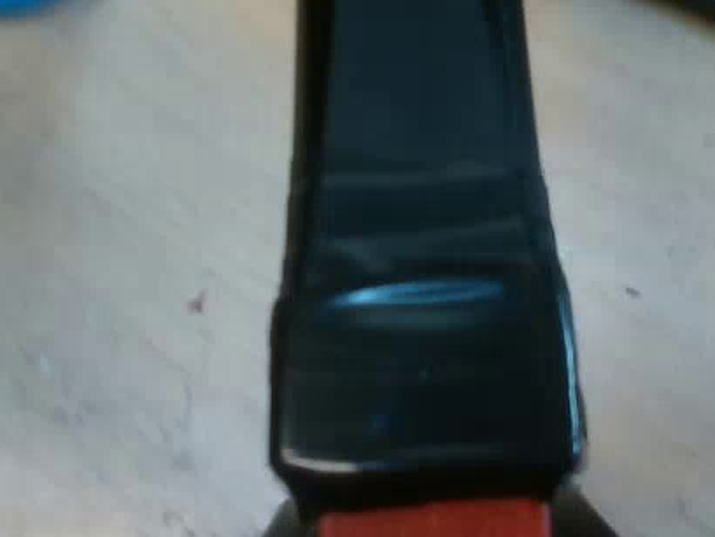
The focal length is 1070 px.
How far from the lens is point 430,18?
97 mm

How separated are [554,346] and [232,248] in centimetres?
18.3

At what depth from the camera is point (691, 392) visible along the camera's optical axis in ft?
0.821

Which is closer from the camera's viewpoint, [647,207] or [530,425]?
[530,425]

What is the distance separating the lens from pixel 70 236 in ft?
0.868

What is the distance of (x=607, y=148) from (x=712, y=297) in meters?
0.045

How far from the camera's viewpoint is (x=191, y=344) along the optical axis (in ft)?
0.841

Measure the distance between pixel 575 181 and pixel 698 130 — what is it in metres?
0.034

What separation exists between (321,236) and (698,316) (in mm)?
185

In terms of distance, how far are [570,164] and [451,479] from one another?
0.192m

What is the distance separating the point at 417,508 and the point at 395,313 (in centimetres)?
1.6

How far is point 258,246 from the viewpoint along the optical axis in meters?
0.263

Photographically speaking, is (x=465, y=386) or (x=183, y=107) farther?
(x=183, y=107)

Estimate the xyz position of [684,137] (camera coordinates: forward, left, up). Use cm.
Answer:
(26.8, -8.2, 3.3)

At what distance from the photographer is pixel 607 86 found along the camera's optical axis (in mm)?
272

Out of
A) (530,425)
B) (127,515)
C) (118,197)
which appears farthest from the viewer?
(118,197)

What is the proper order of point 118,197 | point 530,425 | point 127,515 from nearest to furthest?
point 530,425 < point 127,515 < point 118,197

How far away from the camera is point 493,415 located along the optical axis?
0.085m

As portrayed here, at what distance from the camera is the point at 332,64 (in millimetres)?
96

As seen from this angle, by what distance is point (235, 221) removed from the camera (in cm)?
26.5

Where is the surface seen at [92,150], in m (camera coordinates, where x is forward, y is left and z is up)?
(0.271, 0.065, 0.029)

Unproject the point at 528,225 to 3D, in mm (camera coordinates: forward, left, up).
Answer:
(90, -14, 4)
